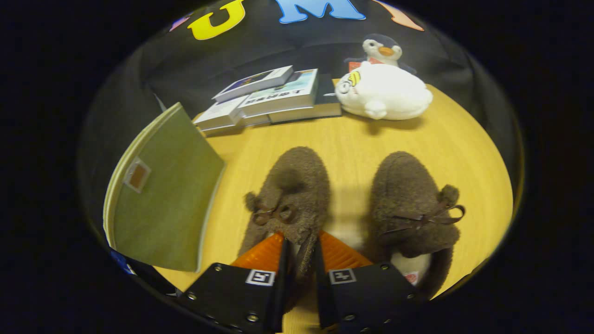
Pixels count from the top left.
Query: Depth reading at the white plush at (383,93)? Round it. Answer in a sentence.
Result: The camera is 19 cm from the white plush at (383,93).
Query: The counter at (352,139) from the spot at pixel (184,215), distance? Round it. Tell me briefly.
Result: Close to 31 cm.
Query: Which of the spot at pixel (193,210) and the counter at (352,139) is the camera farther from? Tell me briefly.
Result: The counter at (352,139).
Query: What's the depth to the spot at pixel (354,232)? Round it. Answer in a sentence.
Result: The camera is 16 cm from the spot at pixel (354,232).
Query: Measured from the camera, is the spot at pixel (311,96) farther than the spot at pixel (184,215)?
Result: yep
